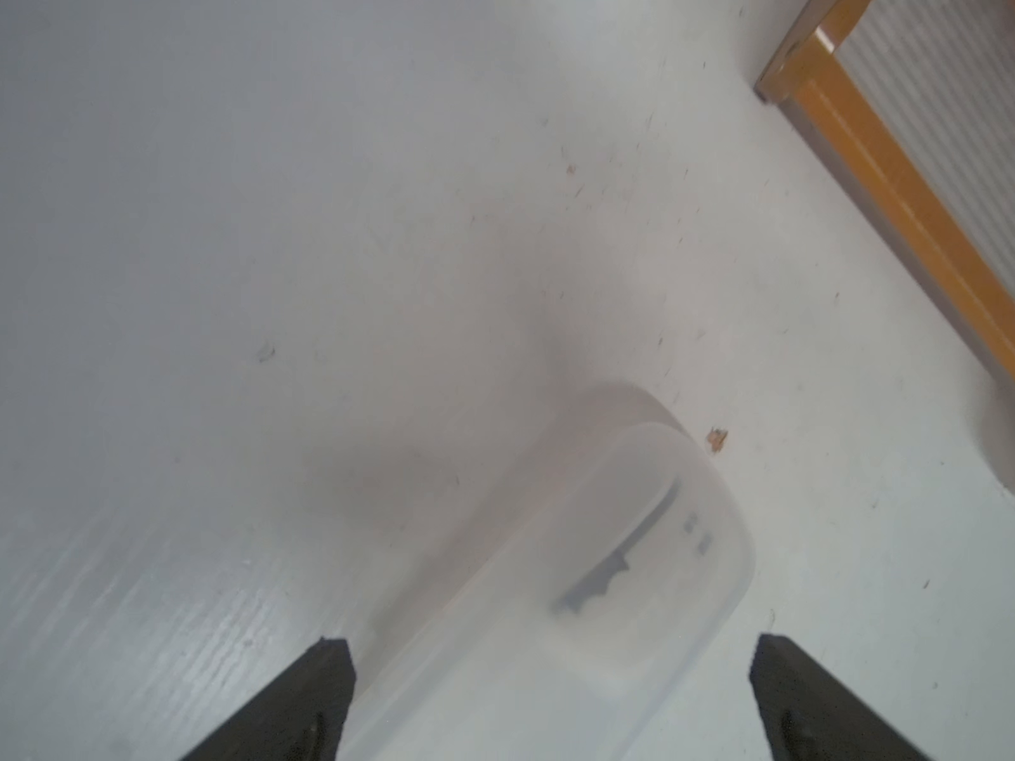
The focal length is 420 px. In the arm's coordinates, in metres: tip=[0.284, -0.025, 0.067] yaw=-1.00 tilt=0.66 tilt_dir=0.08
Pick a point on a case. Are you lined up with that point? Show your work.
Case: pixel (578, 592)
Spot straight below the gripper: (473, 579)
Gap right in the picture: about 0.039 m
Gap up in the picture: about -0.007 m
Picture right, in the arm's axes = (cos(yaw), sin(yaw)) = (cos(-1.00), sin(-1.00)) = (0.540, -0.841)
Picture up, in the arm's axes = (-sin(yaw), cos(yaw)) = (0.841, 0.540)
Move = gap right * picture right + gap up * picture up = 0.039 * (0.540, -0.841) + (-0.007) * (0.841, 0.540) = (0.015, -0.037) m
New position = tip + move = (0.284, -0.025) + (0.015, -0.037) = (0.299, -0.062) m
Length of the move = sqrt(0.015^2 + (-0.037)^2) = 0.040 m
Lined up (within 0.02 m)? 0.040 >= 0.02, so no
